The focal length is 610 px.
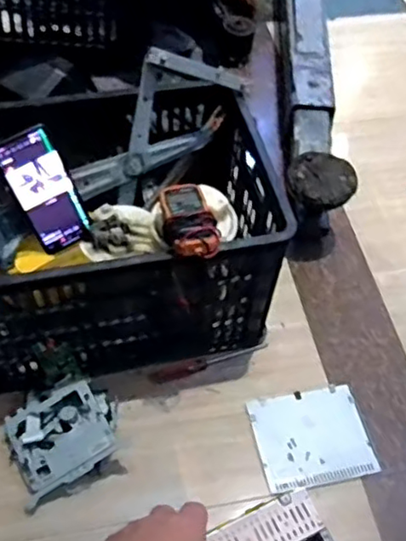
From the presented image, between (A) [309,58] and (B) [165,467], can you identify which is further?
(A) [309,58]

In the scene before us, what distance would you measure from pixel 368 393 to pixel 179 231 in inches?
17.82

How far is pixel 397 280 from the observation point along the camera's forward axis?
1.131 m

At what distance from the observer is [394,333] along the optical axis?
1075 mm

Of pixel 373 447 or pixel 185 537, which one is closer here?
pixel 185 537

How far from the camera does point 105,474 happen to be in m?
0.876

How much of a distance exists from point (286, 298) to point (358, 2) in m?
1.168

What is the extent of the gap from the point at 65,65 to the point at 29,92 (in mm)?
79

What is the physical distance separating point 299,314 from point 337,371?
0.424ft

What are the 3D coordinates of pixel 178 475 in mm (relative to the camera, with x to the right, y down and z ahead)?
(-37, 310, 890)

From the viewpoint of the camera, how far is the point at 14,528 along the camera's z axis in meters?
0.836

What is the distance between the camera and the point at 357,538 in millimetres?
841

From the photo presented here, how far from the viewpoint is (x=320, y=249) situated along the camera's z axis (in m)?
1.198

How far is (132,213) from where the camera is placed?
3.019 feet

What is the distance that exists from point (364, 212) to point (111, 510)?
79.8cm

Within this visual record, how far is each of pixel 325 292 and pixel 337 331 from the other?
8.8 centimetres

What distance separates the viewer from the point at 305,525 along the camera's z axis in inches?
26.32

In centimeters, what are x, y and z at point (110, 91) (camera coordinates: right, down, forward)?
(-16.5, -31.4, 112.7)

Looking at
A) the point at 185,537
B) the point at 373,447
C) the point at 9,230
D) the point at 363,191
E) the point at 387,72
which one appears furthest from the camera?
the point at 387,72

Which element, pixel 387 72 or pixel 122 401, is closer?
pixel 122 401

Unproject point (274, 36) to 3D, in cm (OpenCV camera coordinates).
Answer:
(18.6, -59.9, 165.4)

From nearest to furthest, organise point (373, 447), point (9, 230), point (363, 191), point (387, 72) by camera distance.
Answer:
point (9, 230) → point (373, 447) → point (363, 191) → point (387, 72)

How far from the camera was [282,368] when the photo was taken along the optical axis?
1020mm
